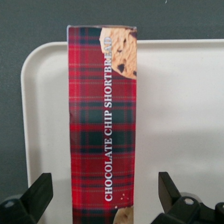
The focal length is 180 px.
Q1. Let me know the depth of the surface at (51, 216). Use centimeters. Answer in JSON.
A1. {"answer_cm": 18.5}

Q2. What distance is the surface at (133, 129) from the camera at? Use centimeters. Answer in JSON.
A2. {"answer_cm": 11.9}

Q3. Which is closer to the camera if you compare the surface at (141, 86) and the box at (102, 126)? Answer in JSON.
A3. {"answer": "box at (102, 126)"}

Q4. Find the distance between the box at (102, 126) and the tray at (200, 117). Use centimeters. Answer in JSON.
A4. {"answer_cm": 12.3}

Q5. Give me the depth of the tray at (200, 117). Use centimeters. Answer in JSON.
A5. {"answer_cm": 18.9}

